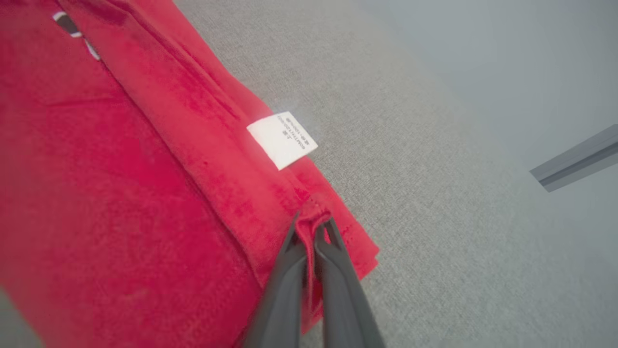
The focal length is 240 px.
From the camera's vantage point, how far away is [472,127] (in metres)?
0.251

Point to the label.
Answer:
[282,139]

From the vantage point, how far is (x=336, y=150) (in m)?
0.151

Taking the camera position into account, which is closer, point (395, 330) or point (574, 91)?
point (395, 330)

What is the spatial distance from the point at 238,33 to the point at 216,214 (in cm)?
14.4

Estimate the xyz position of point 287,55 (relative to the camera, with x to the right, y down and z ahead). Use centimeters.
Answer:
(-1.6, -10.5, 18.0)

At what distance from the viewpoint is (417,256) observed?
0.137 meters

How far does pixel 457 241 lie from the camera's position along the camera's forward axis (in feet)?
0.509

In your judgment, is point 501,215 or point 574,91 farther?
point 574,91

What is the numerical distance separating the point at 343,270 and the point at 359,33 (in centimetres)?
27.3

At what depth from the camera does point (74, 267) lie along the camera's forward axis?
0.080 m

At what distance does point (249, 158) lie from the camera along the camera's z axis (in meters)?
0.116

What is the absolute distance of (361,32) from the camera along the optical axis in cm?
25.9

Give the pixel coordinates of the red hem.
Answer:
(311, 224)

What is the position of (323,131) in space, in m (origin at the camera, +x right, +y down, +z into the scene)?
(0.010, -0.040, 0.154)

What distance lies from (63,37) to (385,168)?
0.649 feet

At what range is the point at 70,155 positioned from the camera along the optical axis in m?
0.095

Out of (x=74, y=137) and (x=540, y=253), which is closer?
(x=74, y=137)

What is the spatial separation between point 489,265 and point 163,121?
21.2 cm
